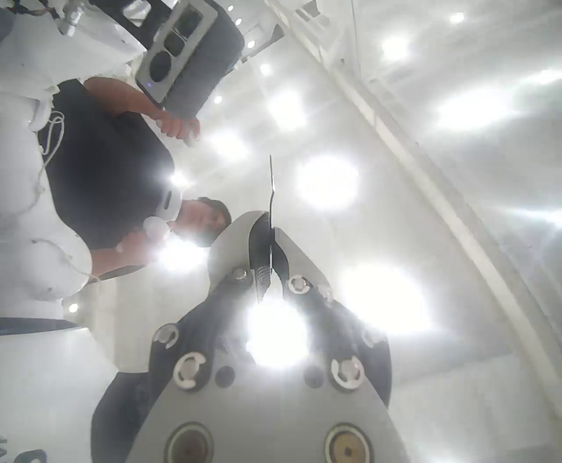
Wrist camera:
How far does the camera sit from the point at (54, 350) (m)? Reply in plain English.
The point at (54, 350) lies at roughly 0.242 metres from the camera.
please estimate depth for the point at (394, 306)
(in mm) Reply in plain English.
The point at (394, 306) appears at a camera distance of 3727 millimetres.
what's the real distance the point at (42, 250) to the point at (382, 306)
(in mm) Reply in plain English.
The 3D distance between the point at (42, 250) and the point at (382, 306) comes to 4422 millimetres.
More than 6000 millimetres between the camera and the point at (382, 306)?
no
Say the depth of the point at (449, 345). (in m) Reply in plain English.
Seen from the camera, the point at (449, 345) lies at a depth of 3.356 metres.
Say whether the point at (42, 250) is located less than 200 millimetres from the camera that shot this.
no
